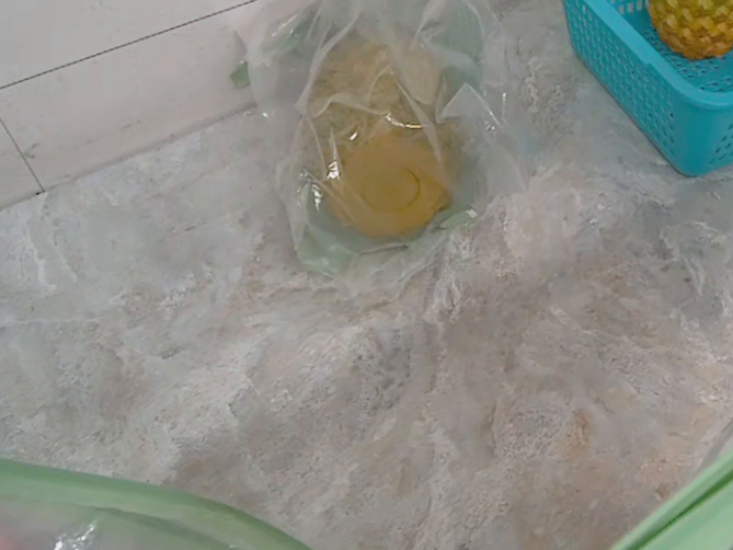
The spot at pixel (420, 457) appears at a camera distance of 0.444 m.
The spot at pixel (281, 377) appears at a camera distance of 0.491 m.
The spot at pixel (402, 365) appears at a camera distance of 0.483 m.
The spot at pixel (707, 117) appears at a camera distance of 0.477 m.
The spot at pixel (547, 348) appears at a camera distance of 0.471 m.
